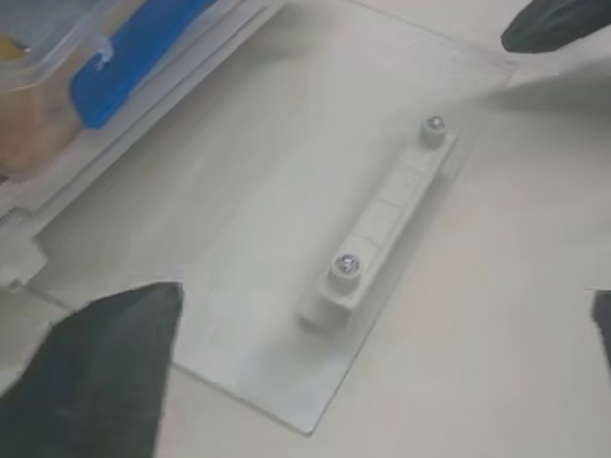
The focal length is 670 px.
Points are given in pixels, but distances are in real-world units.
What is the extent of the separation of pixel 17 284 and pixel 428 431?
160 mm

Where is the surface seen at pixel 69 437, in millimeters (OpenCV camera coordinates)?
(-23, 20, 65)

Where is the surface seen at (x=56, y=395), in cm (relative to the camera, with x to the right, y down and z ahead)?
(-2.5, 1.7, 6.8)

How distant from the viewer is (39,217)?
0.821 feet

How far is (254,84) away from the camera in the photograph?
0.350 m

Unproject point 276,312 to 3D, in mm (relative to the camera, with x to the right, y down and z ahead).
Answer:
(-11, 34, 266)

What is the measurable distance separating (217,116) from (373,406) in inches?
6.60

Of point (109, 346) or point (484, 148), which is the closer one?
point (109, 346)

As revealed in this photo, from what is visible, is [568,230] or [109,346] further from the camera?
[568,230]

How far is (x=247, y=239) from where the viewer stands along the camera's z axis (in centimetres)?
28.8

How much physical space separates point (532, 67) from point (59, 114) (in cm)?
25.7

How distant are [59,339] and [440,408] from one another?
19.0 centimetres

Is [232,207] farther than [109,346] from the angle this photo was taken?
Yes

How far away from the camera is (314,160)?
320mm

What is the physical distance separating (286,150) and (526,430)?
16.8 centimetres

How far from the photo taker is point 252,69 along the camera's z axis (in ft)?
1.172

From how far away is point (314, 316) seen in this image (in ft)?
0.871

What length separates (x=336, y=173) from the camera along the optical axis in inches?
12.42

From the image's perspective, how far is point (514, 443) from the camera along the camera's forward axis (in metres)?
0.232

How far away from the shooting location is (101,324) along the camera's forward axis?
0.079 meters

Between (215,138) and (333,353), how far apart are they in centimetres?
12.7
